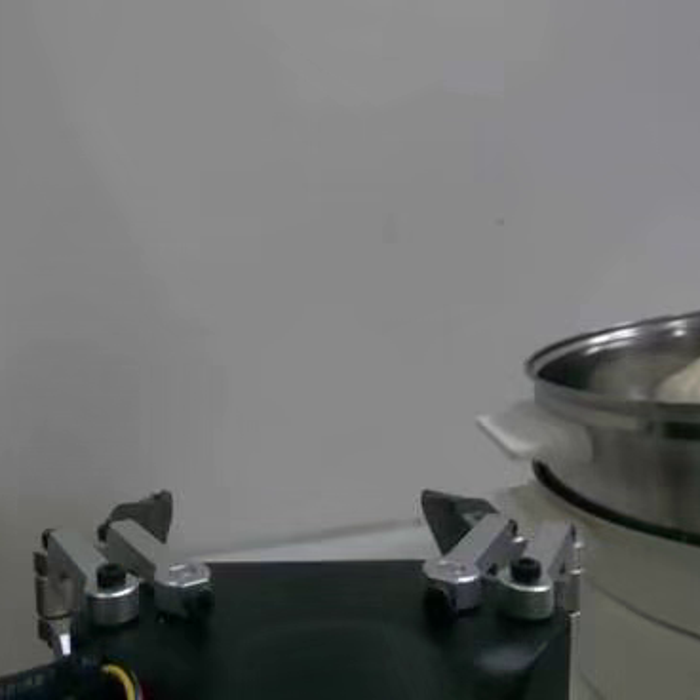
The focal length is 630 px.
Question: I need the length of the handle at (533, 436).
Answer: 7.2 centimetres

